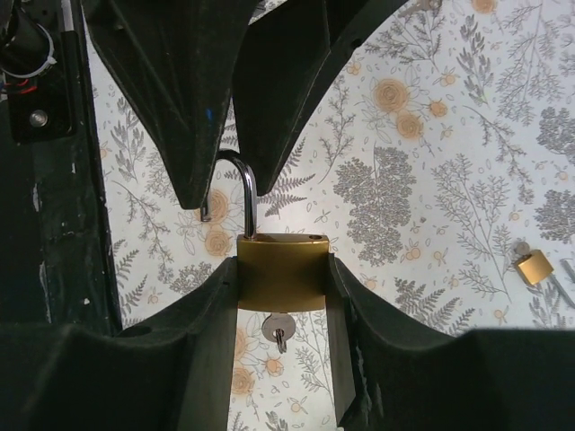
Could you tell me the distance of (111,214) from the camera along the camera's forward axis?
1.267ft

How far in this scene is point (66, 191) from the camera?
1.287 ft

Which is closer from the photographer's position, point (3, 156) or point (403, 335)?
point (403, 335)

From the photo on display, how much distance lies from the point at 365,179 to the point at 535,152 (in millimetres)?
194

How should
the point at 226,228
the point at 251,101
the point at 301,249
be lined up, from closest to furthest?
the point at 301,249, the point at 251,101, the point at 226,228

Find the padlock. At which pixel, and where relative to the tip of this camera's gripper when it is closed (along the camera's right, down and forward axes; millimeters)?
(280, 281), offset (-1, 6, -8)

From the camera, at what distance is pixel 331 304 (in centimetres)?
11.8

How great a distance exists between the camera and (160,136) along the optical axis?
0.140m

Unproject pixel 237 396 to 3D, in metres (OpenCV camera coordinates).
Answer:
(-0.052, 0.185, 0.366)

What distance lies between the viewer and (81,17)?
0.413m

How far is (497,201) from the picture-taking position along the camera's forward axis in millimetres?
384

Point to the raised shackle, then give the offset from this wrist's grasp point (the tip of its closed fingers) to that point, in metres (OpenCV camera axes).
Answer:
(251, 203), offset (-0.013, -0.026, -0.006)

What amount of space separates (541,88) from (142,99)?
0.444 metres

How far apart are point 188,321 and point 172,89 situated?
0.084m

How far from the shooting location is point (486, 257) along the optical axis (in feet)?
1.240

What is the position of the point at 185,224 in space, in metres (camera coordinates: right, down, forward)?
(-0.112, 0.006, 0.385)

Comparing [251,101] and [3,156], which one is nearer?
[251,101]

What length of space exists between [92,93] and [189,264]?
22.7 cm

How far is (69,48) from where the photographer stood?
0.407 m
